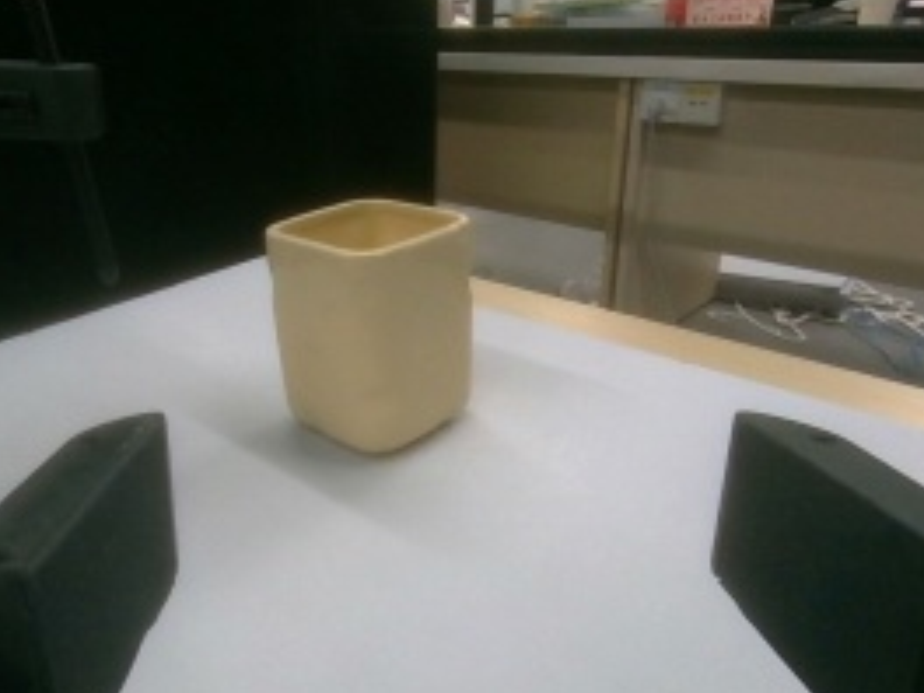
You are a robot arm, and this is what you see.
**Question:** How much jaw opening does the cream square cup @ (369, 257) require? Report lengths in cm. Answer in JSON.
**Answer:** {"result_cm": 9.8}

